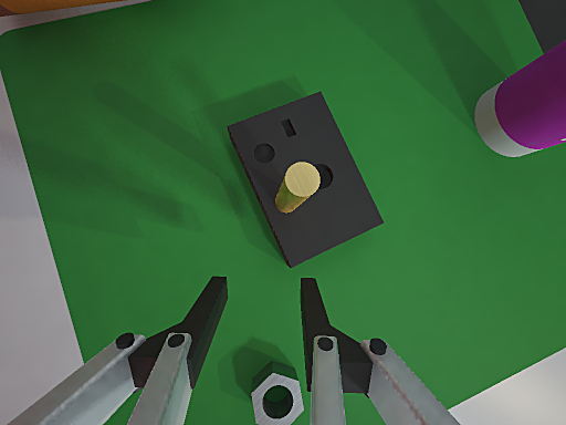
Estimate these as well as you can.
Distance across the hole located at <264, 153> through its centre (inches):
0.5 inches
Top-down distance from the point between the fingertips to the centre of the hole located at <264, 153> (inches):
2.8 inches
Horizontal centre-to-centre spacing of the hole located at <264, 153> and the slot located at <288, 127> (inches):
0.8 inches
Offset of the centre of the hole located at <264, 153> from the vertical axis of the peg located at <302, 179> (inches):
1.2 inches
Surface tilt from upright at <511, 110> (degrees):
0 deg
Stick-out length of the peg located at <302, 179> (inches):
2.0 inches
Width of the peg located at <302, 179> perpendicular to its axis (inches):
0.5 inches
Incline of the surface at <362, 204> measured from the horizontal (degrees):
0 deg
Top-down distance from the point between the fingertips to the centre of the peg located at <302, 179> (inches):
1.8 inches
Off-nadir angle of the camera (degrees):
9 deg
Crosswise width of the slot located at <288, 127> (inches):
0.2 inches
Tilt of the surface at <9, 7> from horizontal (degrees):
64 deg
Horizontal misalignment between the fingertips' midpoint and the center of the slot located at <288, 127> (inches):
3.5 inches
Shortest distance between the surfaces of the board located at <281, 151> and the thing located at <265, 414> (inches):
2.2 inches
